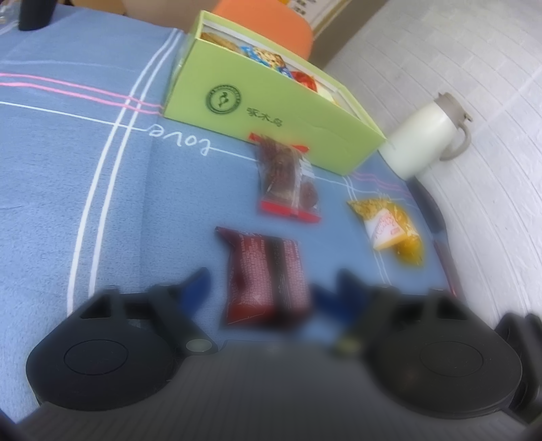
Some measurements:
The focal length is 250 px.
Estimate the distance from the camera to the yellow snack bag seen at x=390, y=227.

31.7 centimetres

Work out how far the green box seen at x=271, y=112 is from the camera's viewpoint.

25.6 centimetres

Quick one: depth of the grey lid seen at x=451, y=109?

47.2 centimetres

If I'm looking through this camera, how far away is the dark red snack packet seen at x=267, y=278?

14.7 centimetres

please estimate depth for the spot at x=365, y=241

31.4 centimetres

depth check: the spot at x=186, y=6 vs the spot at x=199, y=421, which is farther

the spot at x=186, y=6

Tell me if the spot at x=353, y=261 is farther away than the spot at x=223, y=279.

yes

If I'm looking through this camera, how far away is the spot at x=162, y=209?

17.3 centimetres

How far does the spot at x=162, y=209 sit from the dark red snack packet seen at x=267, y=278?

9.2 centimetres

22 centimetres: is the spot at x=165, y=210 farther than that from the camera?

no

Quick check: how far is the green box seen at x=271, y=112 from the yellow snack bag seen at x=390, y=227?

21.1 centimetres

